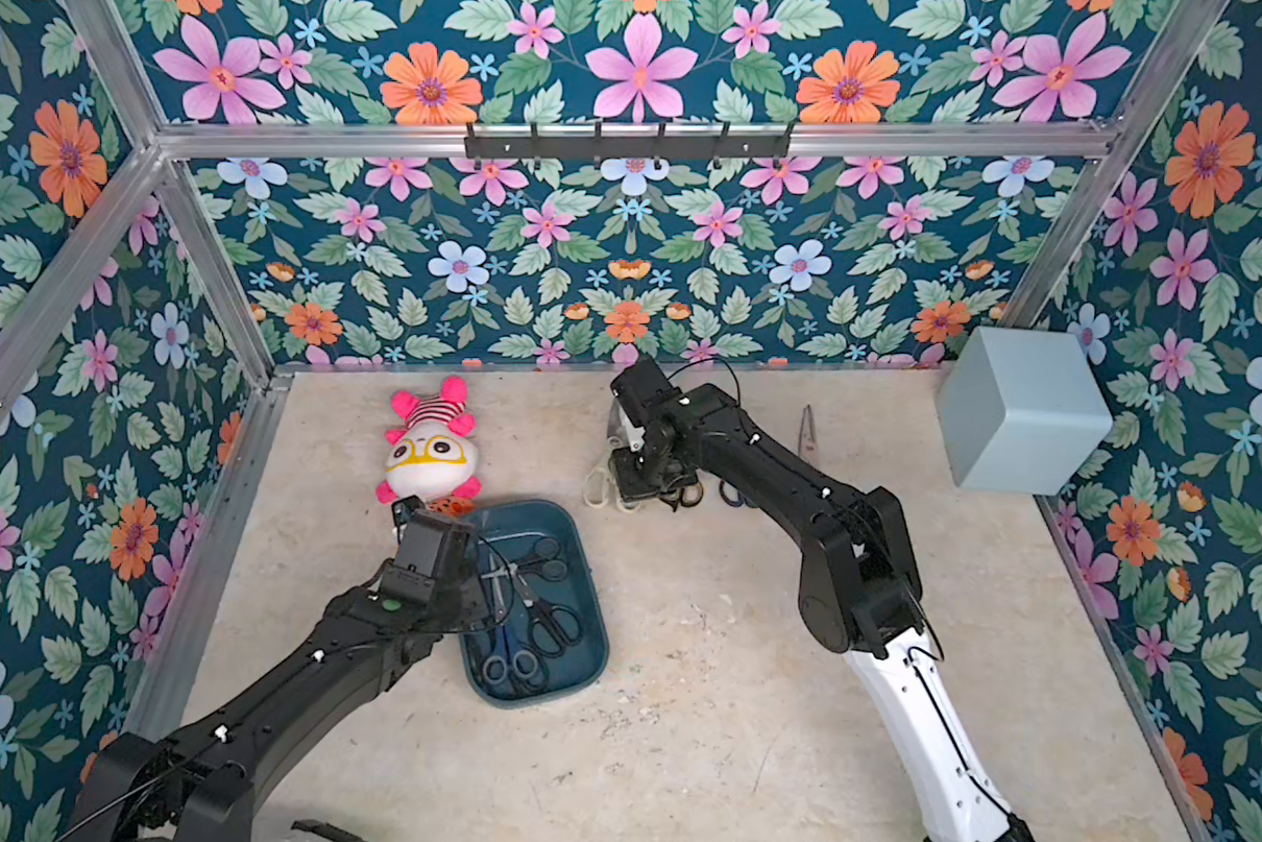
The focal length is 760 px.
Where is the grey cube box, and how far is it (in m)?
(1020, 410), 0.967 m
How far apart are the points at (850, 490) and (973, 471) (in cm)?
46.1
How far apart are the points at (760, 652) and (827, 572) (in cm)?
33.6
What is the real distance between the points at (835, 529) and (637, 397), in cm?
30.4
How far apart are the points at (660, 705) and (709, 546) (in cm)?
23.2
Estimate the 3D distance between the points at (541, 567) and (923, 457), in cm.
58.8
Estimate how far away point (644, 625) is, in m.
0.954
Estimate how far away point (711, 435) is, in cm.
76.2
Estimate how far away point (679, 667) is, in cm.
91.8
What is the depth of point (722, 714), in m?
0.884
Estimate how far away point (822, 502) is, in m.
0.669
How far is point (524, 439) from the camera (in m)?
1.146
